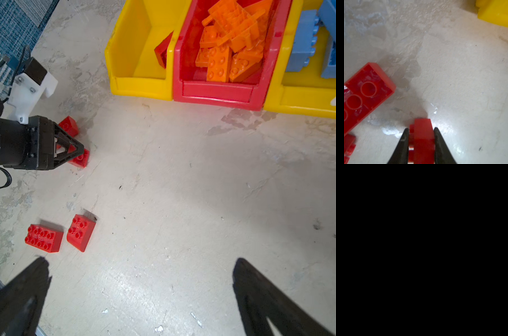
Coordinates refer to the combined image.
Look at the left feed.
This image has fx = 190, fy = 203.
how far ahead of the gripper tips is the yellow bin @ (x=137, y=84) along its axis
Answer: roughly 27.4 cm
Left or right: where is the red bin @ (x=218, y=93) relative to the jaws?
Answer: right
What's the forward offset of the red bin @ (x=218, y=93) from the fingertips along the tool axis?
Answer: roughly 20.8 cm
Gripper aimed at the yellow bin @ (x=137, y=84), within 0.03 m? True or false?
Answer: false
